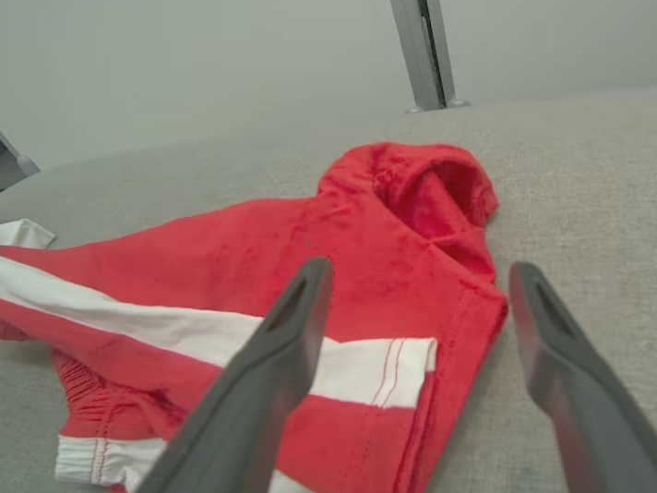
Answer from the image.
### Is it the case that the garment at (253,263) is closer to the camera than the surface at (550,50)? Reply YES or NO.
YES

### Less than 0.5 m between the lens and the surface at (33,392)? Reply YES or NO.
YES

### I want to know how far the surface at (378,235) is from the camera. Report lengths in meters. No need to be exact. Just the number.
0.21

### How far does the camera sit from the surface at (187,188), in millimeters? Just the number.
416

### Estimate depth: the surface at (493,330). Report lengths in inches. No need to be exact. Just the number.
6

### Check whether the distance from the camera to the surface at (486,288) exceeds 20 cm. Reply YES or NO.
NO

